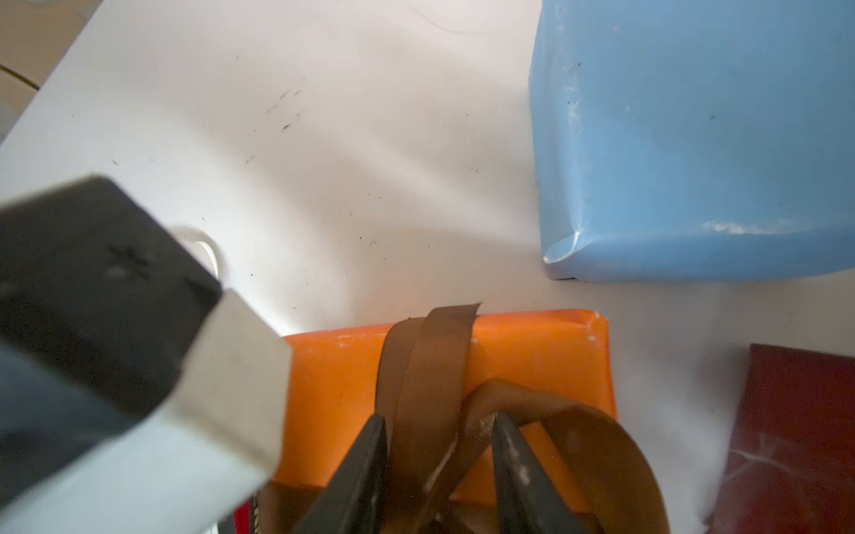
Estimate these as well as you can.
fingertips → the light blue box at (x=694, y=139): 13.7 centimetres.
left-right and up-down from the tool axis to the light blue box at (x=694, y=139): Right by 9.8 centimetres, up by 7.6 centimetres.
